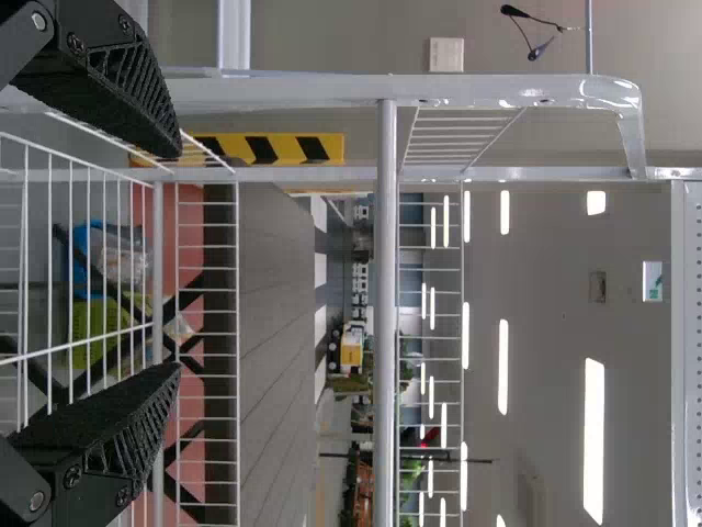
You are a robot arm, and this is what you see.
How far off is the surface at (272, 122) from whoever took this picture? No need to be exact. ~1.6 m
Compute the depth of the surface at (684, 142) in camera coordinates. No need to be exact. ~1.4 m
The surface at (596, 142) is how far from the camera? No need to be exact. ~1.5 m
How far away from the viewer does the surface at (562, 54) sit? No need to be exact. ~1.5 m
